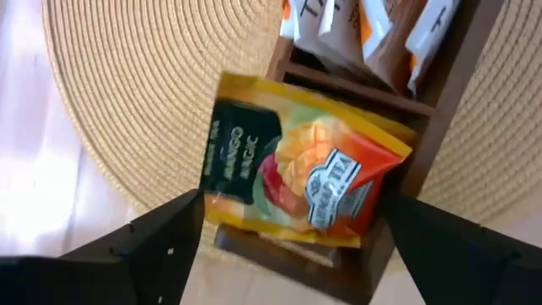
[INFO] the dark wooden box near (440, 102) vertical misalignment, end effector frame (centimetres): up: 3.9
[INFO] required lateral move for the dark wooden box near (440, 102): right
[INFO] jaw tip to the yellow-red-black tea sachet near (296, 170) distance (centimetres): 1.4
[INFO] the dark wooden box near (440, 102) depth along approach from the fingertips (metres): 0.006
